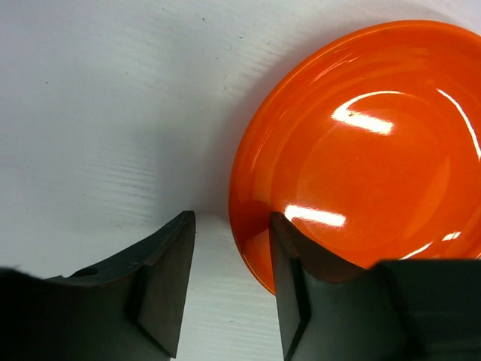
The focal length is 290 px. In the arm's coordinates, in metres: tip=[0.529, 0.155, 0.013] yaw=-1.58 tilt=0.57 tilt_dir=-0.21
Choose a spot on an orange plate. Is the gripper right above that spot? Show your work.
Orange plate: pixel (361, 148)
Spot straight below the gripper: (231, 216)
Error right in the image ≈ 0.064 m
Error up in the image ≈ 0.034 m
Image right, in the arm's axes = (cos(yaw), sin(yaw)) = (cos(-1.58), sin(-1.58)) = (-0.009, -1.000)
Image up, in the arm's axes = (-sin(yaw), cos(yaw)) = (1.000, -0.009)
Move = error right × image right + error up × image up = 0.064 × (-0.009, -1.000) + 0.034 × (1.000, -0.009) = (0.033, -0.064) m
Target = tip + move = (0.529, 0.155) + (0.033, -0.064) = (0.562, 0.091) m
Length of the move = √(0.033² + (-0.064)²) = 0.072 m
Lined up (within 0.02 m)? 0.072 ≥ 0.02, so no
